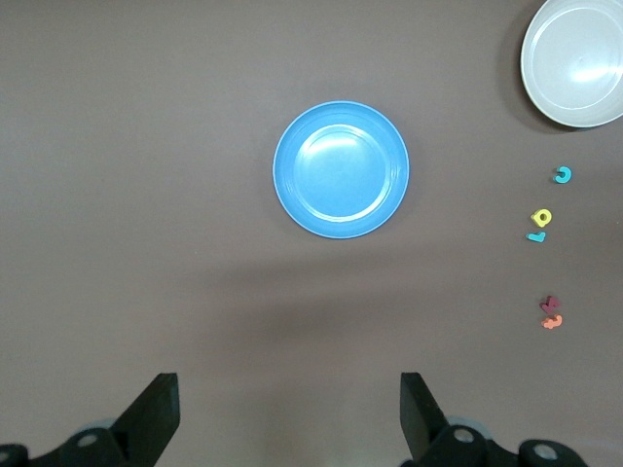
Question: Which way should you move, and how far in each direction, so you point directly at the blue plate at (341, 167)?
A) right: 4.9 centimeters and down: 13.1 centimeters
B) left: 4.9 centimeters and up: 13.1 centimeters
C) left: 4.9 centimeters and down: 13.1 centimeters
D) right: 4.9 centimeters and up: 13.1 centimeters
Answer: D) right: 4.9 centimeters and up: 13.1 centimeters

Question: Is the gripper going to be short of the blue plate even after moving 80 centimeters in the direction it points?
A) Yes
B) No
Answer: B) No

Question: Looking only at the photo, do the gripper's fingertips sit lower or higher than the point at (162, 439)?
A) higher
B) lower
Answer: A) higher

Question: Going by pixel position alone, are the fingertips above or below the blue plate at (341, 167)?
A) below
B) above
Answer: A) below

